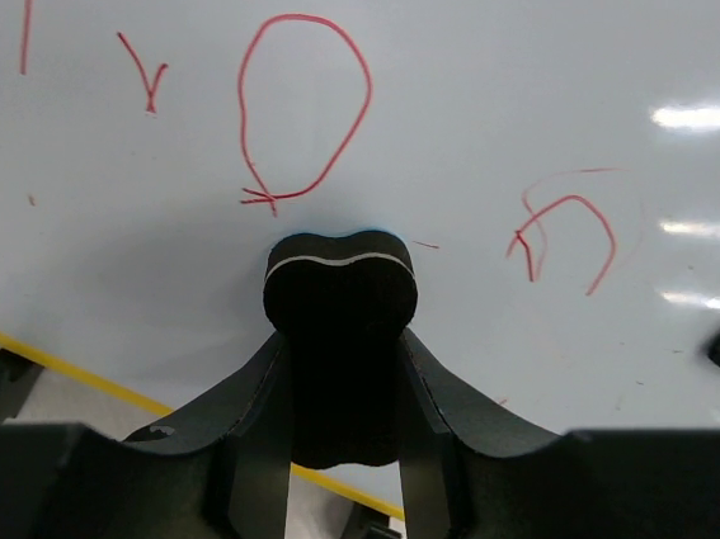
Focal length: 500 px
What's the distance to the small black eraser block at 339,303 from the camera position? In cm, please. About 12.5 centimetres.
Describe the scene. A dark gripper holds a black object with a pale stripe against a white, glossy surface. Red marker strokes are scattered over the surface, and a yellow edge runs along the lower left. Bright light reflections show at the right.
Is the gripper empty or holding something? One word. Holding
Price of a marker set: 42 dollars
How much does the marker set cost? The marker set costs 42 dollars.
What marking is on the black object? A thin, pale wavy stripe
